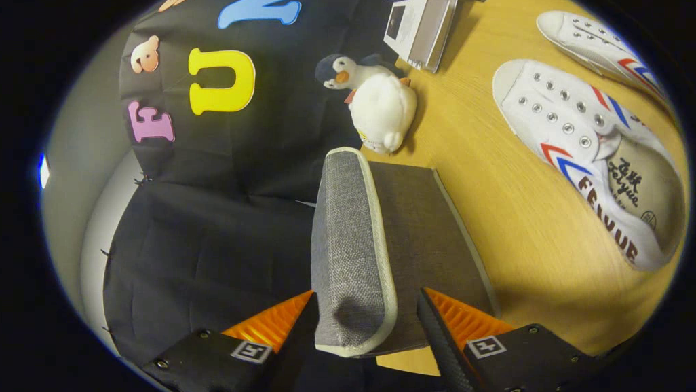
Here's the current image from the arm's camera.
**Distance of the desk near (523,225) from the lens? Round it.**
About 18 cm from the camera.

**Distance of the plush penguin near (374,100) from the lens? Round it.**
About 39 cm from the camera.

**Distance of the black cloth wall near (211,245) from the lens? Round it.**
About 85 cm from the camera.

